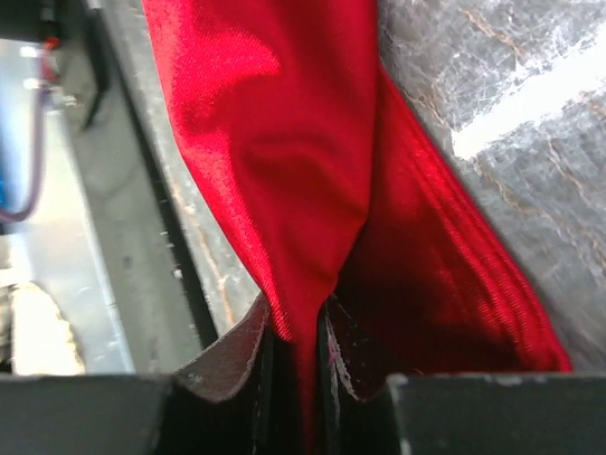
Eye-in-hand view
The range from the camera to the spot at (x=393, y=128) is 120 millimetres.
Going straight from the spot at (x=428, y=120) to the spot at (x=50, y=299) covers 534 millimetres.
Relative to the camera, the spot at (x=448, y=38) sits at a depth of 108 millimetres.
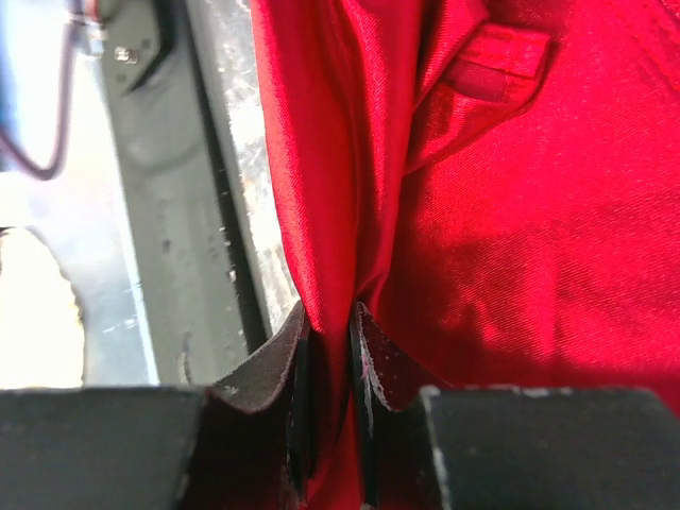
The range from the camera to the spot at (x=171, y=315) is 265 millimetres.
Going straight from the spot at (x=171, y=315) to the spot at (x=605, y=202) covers 243 millimetres.
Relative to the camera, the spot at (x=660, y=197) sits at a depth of 91 millimetres.
